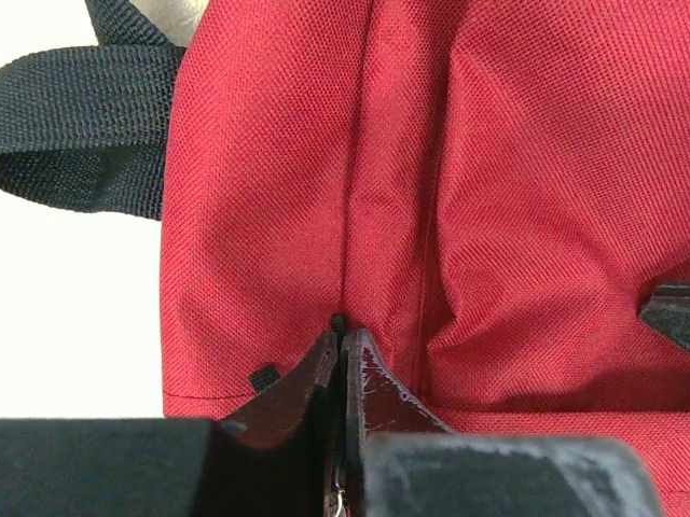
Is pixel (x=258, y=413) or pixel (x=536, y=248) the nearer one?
pixel (x=258, y=413)

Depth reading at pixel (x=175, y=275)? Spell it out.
five inches

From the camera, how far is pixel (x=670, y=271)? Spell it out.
six inches

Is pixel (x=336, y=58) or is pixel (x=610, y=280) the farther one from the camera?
pixel (x=610, y=280)

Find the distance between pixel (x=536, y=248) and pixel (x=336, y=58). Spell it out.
three inches

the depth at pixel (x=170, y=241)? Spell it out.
five inches

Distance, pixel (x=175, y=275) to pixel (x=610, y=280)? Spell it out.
five inches

